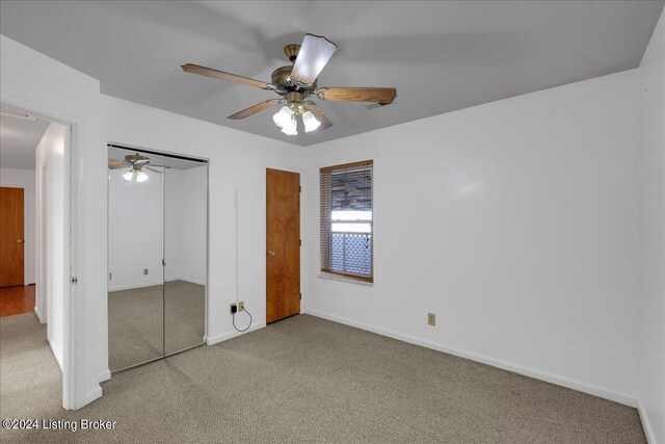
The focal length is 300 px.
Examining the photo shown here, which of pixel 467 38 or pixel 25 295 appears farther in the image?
pixel 25 295

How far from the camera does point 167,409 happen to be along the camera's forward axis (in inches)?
85.4

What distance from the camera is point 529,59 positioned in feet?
6.84

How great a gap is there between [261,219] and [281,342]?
149cm

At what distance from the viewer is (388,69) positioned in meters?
2.20

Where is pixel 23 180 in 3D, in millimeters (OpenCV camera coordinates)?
(-6313, -849, 6223)

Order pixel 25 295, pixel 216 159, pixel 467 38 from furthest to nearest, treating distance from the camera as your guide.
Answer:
pixel 25 295
pixel 216 159
pixel 467 38

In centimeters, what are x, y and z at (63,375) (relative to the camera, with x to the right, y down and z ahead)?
(-193, 111, 219)

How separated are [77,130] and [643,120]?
398 cm

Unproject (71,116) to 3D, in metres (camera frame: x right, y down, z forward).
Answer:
(-1.85, -0.74, 2.15)

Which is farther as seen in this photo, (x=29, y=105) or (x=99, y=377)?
(x=99, y=377)

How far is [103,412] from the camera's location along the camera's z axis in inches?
83.9

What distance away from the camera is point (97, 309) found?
2.37 m

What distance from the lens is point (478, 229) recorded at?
290cm

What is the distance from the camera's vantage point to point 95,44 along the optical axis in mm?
1886

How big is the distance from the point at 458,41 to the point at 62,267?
133 inches

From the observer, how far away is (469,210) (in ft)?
9.71

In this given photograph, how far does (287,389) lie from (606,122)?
3.19 m

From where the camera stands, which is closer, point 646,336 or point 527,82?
point 646,336

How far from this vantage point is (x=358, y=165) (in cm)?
383

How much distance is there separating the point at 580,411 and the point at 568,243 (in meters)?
1.20

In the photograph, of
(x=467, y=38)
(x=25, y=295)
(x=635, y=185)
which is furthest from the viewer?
(x=25, y=295)

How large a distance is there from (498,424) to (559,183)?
73.7 inches
